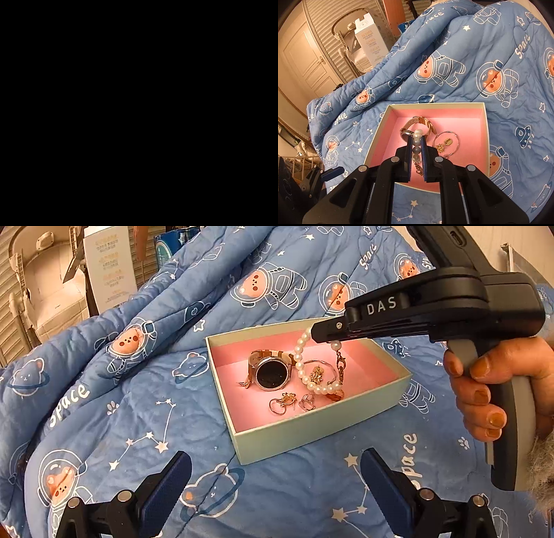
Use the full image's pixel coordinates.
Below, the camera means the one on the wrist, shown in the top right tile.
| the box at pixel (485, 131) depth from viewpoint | 13.3 cm |
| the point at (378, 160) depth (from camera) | 19.0 cm |
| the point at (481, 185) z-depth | 4.9 cm |
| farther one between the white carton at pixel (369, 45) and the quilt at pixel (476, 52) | the white carton |
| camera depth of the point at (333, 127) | 27.0 cm |
